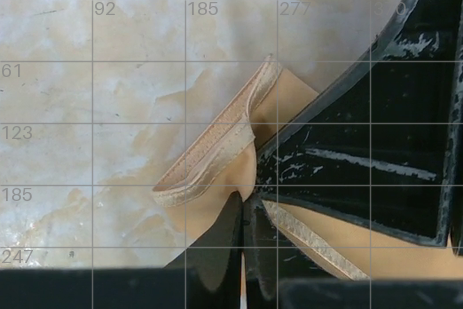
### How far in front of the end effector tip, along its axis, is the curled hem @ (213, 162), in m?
0.014 m

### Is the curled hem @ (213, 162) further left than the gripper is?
yes

